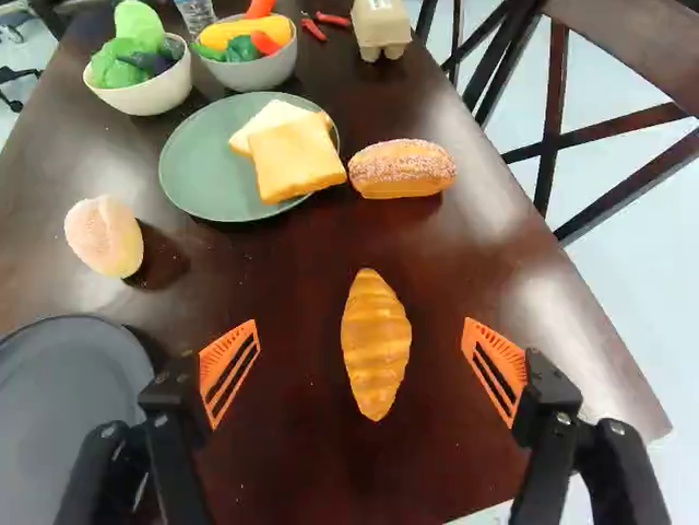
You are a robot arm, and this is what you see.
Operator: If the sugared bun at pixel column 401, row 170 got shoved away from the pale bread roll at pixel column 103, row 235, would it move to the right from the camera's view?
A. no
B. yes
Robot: B
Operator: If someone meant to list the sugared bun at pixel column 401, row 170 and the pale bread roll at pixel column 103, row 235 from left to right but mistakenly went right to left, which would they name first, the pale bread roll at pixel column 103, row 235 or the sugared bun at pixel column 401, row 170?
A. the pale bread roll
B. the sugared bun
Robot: B
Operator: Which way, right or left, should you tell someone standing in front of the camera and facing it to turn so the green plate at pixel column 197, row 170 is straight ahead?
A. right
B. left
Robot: A
